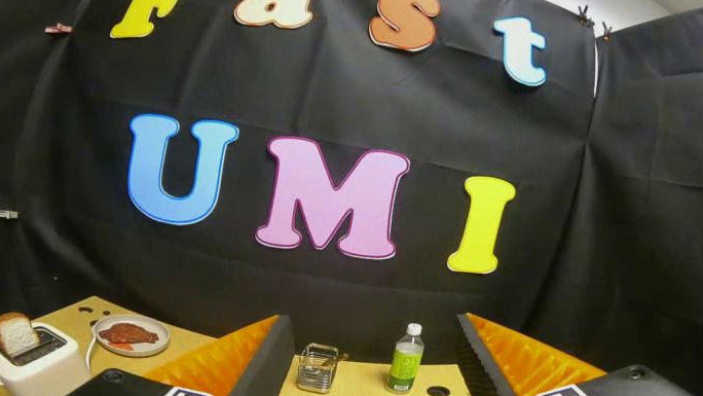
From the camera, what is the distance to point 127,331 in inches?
25.83

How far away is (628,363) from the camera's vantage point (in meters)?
0.55

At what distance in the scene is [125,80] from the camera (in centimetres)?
81.5

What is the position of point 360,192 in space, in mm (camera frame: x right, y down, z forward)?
(22, -15, 858)

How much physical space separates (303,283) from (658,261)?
3.078 feet

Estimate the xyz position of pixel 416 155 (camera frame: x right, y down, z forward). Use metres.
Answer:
(0.171, -0.127, 0.869)

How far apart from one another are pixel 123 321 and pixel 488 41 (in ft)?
4.62

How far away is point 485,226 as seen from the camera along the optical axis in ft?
2.92

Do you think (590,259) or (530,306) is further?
(530,306)

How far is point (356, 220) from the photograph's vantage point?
861mm

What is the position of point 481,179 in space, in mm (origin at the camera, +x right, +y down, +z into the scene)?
(358, -57, 881)

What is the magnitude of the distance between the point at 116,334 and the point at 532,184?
1.24m

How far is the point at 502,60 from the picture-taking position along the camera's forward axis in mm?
869

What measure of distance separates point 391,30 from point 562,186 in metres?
0.76

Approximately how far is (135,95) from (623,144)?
1.47m

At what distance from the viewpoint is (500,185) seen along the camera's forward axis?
0.89 metres

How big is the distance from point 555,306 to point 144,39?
162.0cm

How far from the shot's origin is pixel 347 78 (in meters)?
0.85

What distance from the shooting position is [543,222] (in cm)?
89.8
